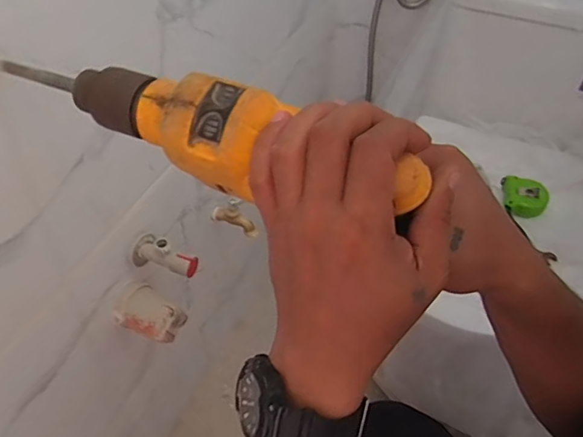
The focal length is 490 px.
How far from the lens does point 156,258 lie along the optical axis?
2.010ft

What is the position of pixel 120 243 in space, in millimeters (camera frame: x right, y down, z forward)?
(-213, 31, 605)

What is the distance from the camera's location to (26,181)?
43.4 cm

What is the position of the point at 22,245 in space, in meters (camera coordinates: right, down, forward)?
(-0.252, 0.025, 0.455)

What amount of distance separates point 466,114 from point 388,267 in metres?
0.834

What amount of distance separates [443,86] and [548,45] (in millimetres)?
196

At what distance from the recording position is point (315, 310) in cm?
24.8

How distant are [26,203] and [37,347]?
0.587 ft

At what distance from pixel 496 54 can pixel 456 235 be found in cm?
71.9

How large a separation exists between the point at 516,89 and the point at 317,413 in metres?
0.828

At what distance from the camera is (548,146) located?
843 millimetres

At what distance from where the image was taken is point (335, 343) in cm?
24.8

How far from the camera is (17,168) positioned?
0.419 meters

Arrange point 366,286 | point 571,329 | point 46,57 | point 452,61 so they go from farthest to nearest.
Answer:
point 452,61, point 46,57, point 571,329, point 366,286

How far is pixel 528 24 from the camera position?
80.4cm

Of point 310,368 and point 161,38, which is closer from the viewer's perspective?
point 310,368

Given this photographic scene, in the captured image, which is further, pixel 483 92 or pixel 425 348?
pixel 483 92

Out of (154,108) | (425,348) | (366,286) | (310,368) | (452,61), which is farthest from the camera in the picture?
(452,61)

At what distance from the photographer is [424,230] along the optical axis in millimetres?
255

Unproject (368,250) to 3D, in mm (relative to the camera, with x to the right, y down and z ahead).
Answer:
(36, 15, 226)

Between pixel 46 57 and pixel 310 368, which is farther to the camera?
pixel 46 57

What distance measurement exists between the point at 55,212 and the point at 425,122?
26.94 inches

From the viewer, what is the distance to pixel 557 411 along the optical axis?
1.290 feet
